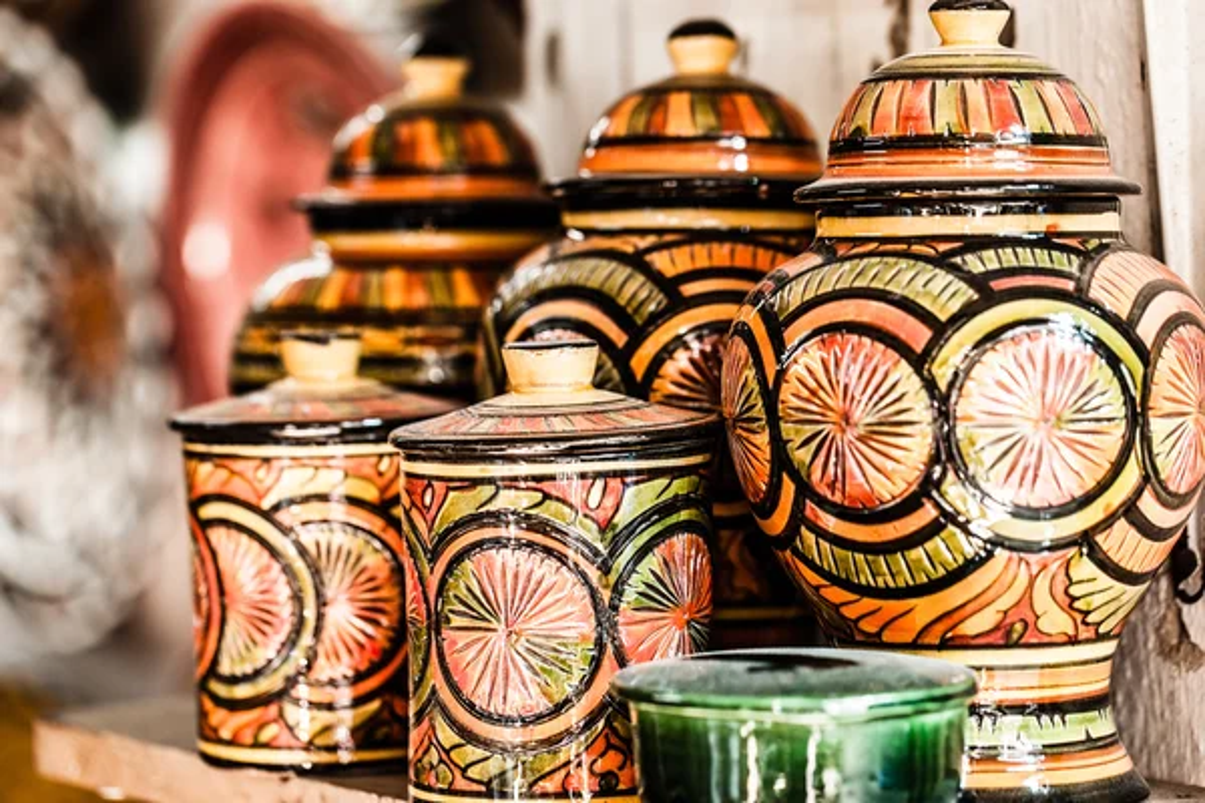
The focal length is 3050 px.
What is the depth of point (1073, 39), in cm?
128.2
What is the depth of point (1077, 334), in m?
1.105
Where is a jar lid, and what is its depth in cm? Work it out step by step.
Pixel: (802, 681)
Edges: (613, 681), (975, 685)
Size in pixels = sqrt((975 - 613)^2 + (685 - 681)^2) = 362 px
True size: about 12.5 cm
Distance from the camera = focal length * true size / size in pixels = 3050 * 12.5 / 362 = 105.3 cm
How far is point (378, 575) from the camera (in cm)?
132.5
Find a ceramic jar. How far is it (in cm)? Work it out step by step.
Pixel: (679, 268)
Edges: (673, 33), (721, 641)
Size in pixels = sqrt((721 - 673)^2 + (641 - 33)^2) = 610 px
True size: about 26.0 cm
Distance from the camera = focal length * true size / size in pixels = 3050 * 26.0 / 610 = 130.0 cm
